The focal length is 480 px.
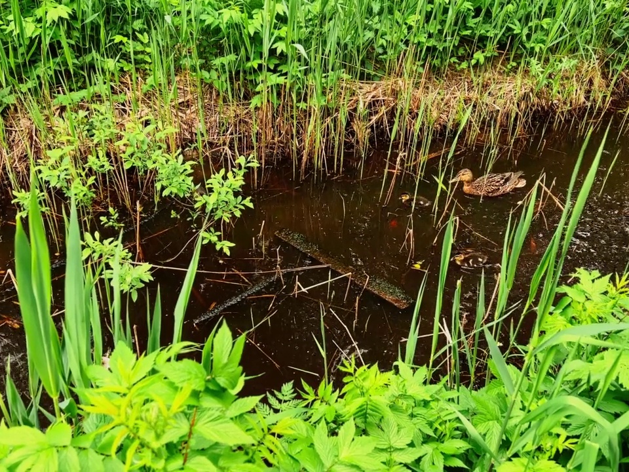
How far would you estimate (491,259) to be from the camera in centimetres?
308

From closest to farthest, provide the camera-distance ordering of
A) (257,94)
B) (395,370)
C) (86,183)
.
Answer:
1. (395,370)
2. (86,183)
3. (257,94)

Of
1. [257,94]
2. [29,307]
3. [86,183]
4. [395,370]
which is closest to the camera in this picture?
[29,307]

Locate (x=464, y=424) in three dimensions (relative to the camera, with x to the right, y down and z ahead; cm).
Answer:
(37, 47, 118)

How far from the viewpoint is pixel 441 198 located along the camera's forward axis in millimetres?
3702

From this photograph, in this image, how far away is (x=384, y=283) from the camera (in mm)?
2911

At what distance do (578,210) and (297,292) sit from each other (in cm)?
193

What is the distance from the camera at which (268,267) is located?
3.05m

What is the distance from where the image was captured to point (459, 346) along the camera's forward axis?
2.44 m

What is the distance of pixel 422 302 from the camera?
278 cm

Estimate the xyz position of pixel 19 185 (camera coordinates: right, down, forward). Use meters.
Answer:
(-2.06, -0.35, 3.46)

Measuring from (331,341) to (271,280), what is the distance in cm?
57

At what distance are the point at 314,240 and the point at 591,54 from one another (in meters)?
3.43

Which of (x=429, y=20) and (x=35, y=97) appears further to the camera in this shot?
(x=429, y=20)

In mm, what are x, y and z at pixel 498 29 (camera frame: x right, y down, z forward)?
(1547, -1738, 3974)

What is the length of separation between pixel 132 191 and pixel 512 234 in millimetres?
2786

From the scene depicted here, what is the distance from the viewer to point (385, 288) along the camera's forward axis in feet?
9.37

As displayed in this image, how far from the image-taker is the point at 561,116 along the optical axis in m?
4.68

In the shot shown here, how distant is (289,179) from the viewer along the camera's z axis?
12.6 ft

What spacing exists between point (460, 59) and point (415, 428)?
4315mm

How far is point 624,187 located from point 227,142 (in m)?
3.22

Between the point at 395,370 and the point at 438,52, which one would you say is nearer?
the point at 395,370

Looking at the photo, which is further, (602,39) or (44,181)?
(602,39)
